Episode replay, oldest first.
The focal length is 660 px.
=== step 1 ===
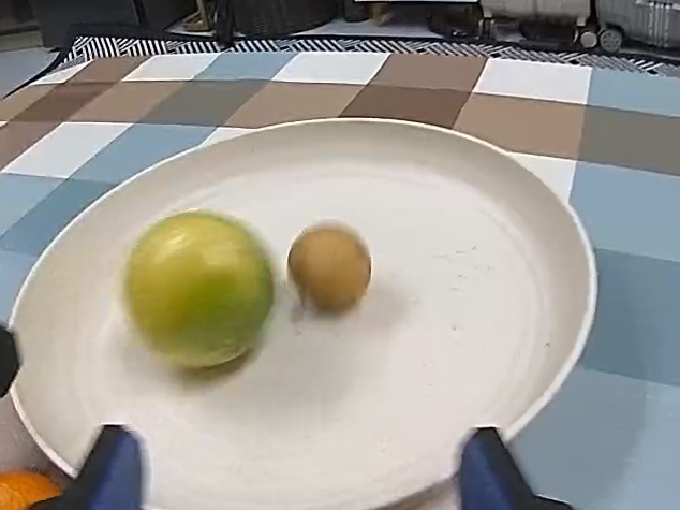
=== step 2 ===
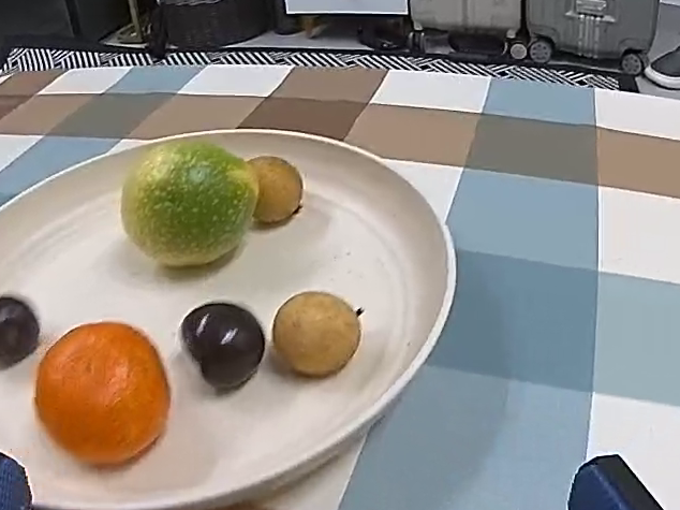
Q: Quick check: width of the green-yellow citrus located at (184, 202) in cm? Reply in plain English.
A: Around 5.0 centimeters, I'd say.
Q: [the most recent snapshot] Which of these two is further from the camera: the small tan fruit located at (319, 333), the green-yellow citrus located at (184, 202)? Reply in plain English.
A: I'd go with the green-yellow citrus.
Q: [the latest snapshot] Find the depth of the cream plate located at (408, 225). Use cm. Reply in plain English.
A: Depth: 24.3 centimeters.
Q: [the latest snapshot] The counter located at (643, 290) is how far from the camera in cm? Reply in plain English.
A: Its depth is about 22.5 centimeters.
